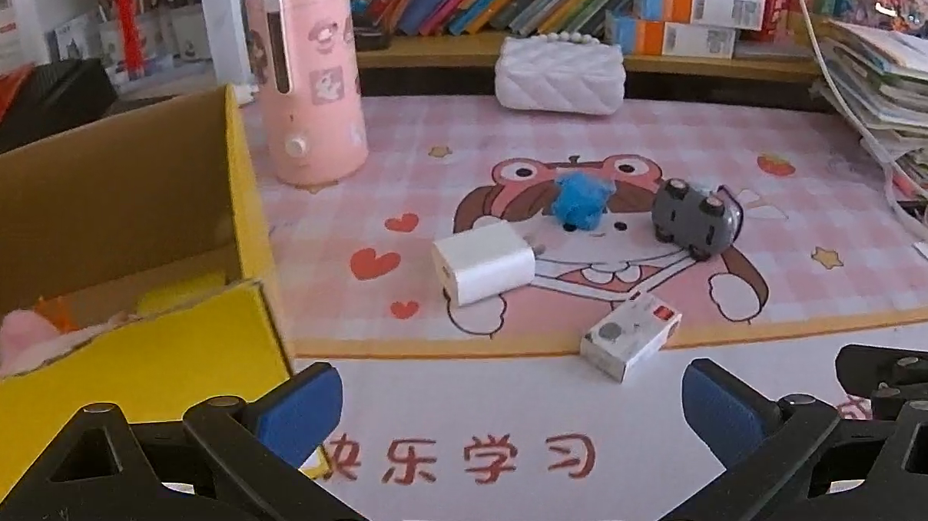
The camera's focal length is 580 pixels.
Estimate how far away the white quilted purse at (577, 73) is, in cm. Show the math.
Actual size: about 12.4 cm
Edges: (494, 68), (625, 76)
Apparent size = sqrt((625 - 494)^2 + (76 - 68)^2) = 131 px
Depth = focal length * actual size / apparent size = 580 * 12.4 / 131 = 54.9 cm
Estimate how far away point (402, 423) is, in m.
0.265
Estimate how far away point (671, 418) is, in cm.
26.8
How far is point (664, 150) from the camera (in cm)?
50.4
